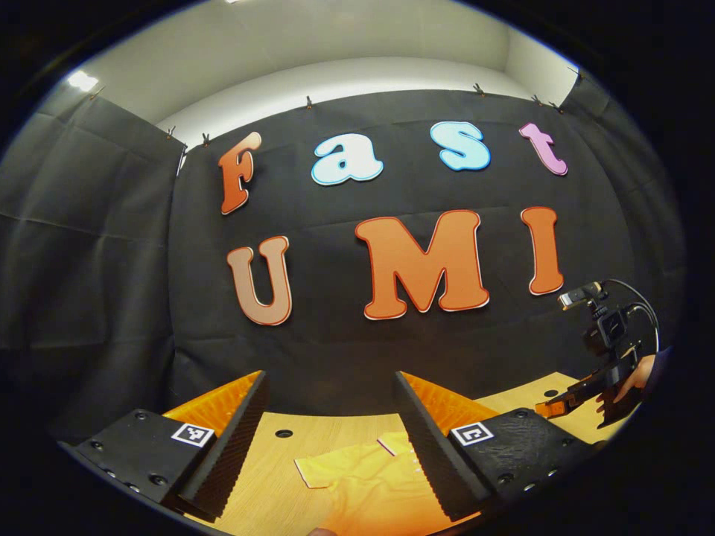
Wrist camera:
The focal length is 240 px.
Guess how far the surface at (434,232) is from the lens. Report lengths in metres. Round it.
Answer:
Roughly 0.65 meters.
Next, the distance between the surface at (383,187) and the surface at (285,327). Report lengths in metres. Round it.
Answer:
Roughly 0.59 meters.
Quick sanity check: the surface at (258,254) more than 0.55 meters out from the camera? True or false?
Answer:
True.
